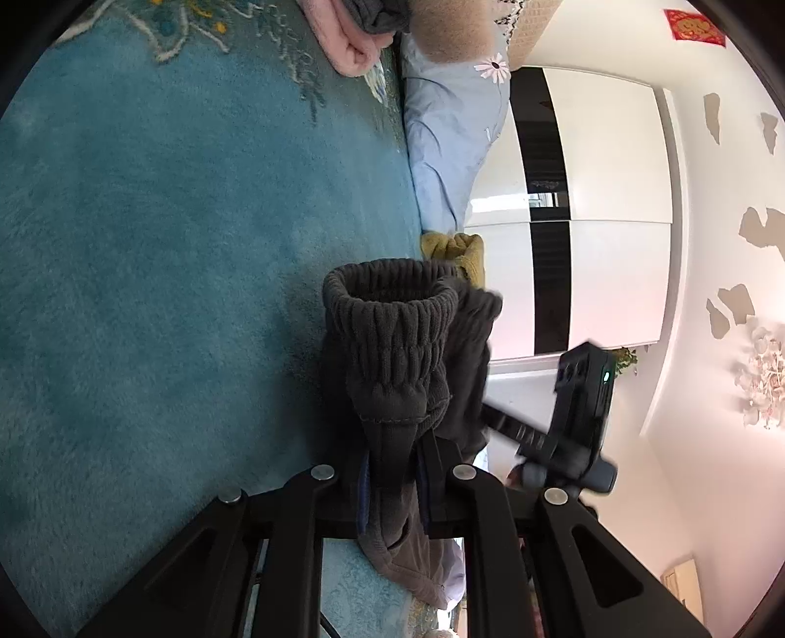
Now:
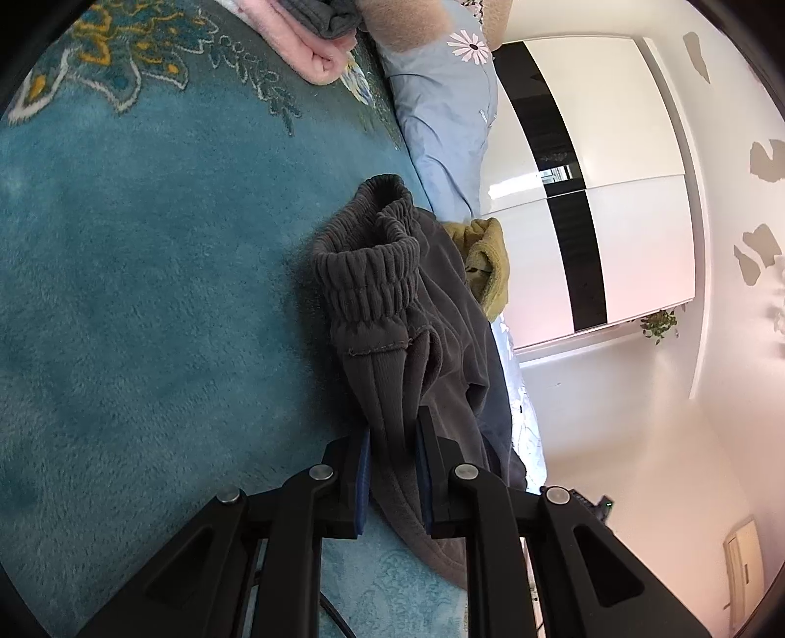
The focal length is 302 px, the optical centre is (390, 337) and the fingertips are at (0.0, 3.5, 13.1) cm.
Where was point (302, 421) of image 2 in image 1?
[295, 425]
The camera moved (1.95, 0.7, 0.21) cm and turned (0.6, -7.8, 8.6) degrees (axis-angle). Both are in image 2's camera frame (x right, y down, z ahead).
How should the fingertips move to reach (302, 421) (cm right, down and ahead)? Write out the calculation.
In image 1: (295, 425)
Lens distortion: small
With the camera's turn undone = (295, 425) rotated by (-0.6, 7.8, -8.6) degrees = (352, 436)
Parallax in x = 352 - 302 = 50 px
Pixels from centre = 352 - 390 = -38 px
Depth = (focal length * move right - pixels from centre * move ahead) / parallax = (302 * 1.95 - (-38) * 0.21) / 50 = (588.9 - (-7.98)) / 50 = 596.88 / 50 = 11.9 cm
Right of the camera ~ -3.7 cm
Down from the camera ~ 3.5 cm
Offset = (right, down, depth) - fingertips = (-3.7, 3.5, 11.9) - (0.0, 3.5, 13.1) = (-3.7, 0.0, -1.2) cm
Between the fingers? maybe
